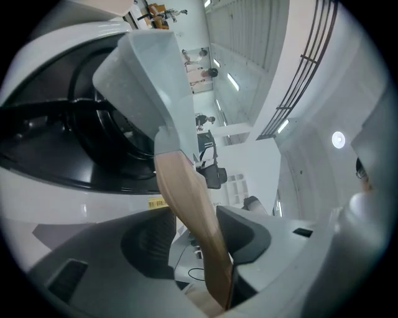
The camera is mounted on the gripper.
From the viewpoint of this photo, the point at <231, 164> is 3.19 m away.
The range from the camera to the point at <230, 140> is 5.24 m.
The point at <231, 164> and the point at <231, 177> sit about 0.49 m from each other.
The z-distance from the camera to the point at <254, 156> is 3.21 m.
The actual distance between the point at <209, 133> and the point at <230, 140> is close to 3.40 m.
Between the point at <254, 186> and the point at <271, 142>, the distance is 2.02 m.
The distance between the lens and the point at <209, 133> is 2.24 m.
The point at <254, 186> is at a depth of 2.84 m.
